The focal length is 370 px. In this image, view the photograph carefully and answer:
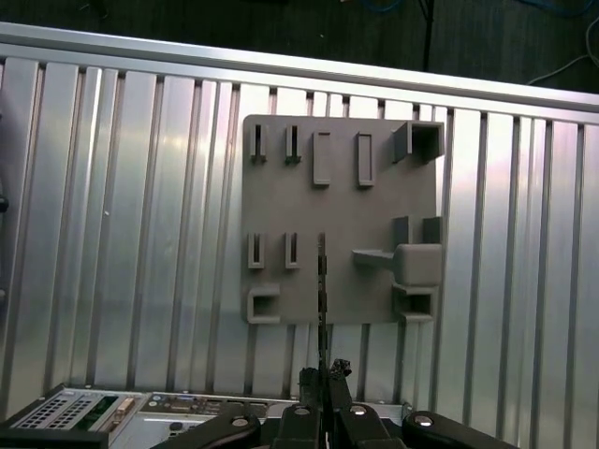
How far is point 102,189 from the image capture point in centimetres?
37.4

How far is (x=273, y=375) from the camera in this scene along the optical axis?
38.2 cm

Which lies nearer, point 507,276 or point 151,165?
point 151,165

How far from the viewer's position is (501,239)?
408 millimetres

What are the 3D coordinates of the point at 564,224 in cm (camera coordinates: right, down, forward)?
(30.1, -0.5, 41.5)

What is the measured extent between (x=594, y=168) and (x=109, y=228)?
0.54 metres

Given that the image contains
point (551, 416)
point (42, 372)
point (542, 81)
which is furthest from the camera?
point (542, 81)

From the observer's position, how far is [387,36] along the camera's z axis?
123.8 cm

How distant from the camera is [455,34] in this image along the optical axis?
1268mm

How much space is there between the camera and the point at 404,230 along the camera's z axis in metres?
0.37

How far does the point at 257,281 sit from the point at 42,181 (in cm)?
23.9

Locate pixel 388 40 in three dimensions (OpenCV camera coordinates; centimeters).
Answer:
(30.4, -63.5, 123.8)

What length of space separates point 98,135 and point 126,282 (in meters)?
0.15

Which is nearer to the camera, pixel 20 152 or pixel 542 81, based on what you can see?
pixel 20 152

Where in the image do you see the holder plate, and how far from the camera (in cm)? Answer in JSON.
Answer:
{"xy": [337, 206], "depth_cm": 38.8}

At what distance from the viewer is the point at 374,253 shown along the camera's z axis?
35.4 centimetres

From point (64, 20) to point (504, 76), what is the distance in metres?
1.46

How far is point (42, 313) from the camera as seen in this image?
364mm
